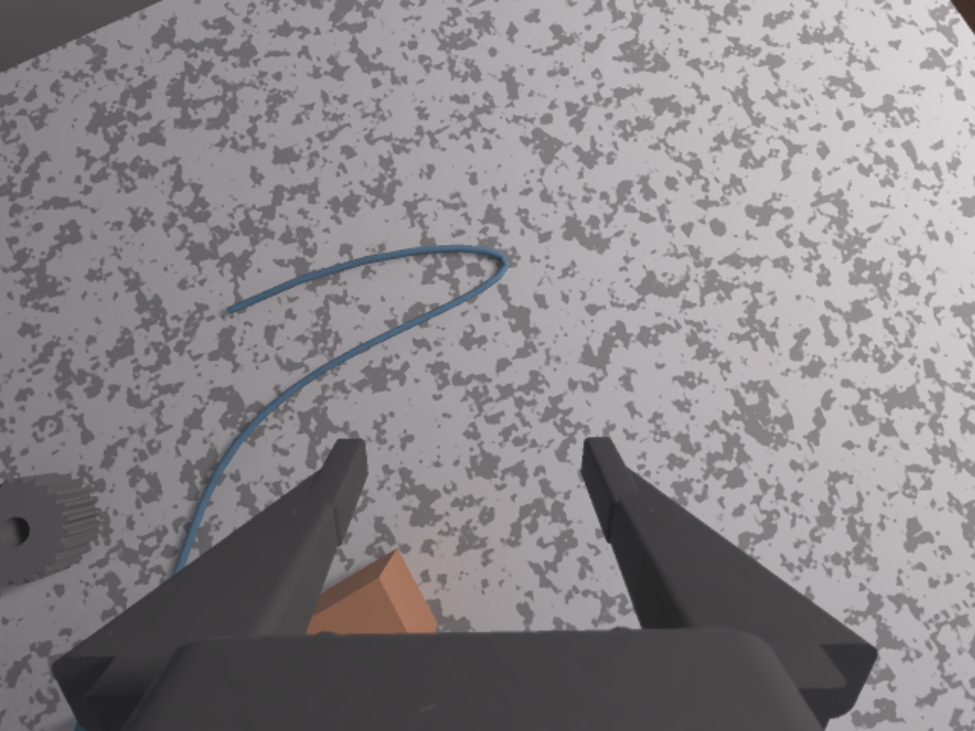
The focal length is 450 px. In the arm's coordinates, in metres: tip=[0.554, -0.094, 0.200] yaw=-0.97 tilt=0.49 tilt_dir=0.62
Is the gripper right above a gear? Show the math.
Gear: at (51, 521)
Where the gripper would land: (478, 432)
Offset right in the picture ≈ -0.226 m
Offset up in the picture ≈ -0.044 m
Picture right, in the arm's axes = (cos(yaw), sin(yaw)) = (cos(-0.97), sin(-0.97)) = (0.565, -0.825)
Picture up, in the arm's axes = (-sin(yaw), cos(yaw)) = (0.825, 0.565)
Move = offset right · picture right + offset up · picture up = -0.226 · (0.565, -0.825) + (-0.044) · (0.825, 0.565) = (-0.164, 0.162) m
Target = tip + move = (0.554, -0.094) + (-0.164, 0.162) = (0.390, 0.068) m
Distance to move = √((-0.164)² + 0.162²) = 0.231 m
Lined up (within 0.02 m)? 0.231 ≥ 0.02, so no
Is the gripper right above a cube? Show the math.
Cube: at (374, 602)
Where the gripper would land: (478, 432)
Offset right in the picture ≈ -0.049 m
Offset up in the picture ≈ -0.075 m
Picture right, in the arm's axes = (cos(yaw), sin(yaw)) = (cos(-0.97), sin(-0.97)) = (0.565, -0.825)
Picture up, in the arm's axes = (-sin(yaw), cos(yaw)) = (0.825, 0.565)
Move = offset right · picture right + offset up · picture up = -0.049 · (0.565, -0.825) + (-0.075) · (0.825, 0.565) = (-0.090, -0.002) m
Target = tip + move = (0.554, -0.094) + (-0.090, -0.002) = (0.464, -0.096) m
Distance to move = √((-0.090)² + (-0.002)²) = 0.090 m
Lined up (within 0.02 m)? 0.090 ≥ 0.02, so no
